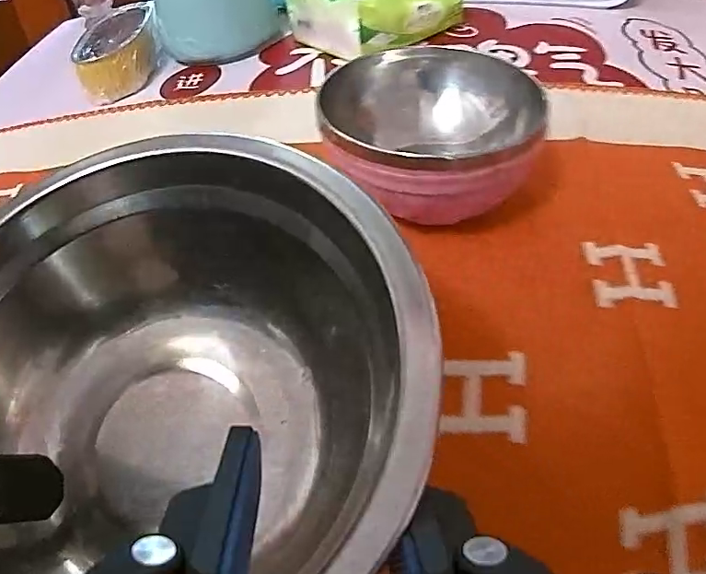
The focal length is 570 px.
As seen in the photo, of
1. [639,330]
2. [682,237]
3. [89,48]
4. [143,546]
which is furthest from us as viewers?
[89,48]

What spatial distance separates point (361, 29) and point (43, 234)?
336 millimetres

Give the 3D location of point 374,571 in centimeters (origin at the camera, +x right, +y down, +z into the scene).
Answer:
(0.4, 4.6, 8.3)

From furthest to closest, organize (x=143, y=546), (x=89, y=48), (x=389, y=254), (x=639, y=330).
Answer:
(x=89, y=48) > (x=639, y=330) > (x=389, y=254) > (x=143, y=546)

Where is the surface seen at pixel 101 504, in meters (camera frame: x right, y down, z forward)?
(-0.073, 0.064, 0.145)

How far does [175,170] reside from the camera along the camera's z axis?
161 mm

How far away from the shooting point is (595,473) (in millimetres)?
206

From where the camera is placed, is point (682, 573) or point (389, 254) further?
point (682, 573)

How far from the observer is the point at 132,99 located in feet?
1.487

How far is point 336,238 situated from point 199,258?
52 millimetres

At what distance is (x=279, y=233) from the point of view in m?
0.158

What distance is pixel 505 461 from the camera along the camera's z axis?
215mm

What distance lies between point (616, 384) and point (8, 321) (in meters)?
0.243

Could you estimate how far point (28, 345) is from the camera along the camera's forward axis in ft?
0.525

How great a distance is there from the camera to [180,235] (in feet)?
0.555

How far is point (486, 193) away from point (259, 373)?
0.153 metres

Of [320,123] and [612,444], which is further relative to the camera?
[320,123]

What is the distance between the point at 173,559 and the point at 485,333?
0.666ft

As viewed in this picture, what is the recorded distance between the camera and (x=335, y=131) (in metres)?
0.258

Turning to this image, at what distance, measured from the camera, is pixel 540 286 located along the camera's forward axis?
0.272m

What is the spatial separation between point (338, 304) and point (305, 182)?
0.033 meters

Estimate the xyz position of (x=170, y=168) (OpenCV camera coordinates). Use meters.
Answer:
(-0.054, -0.036, 0.161)
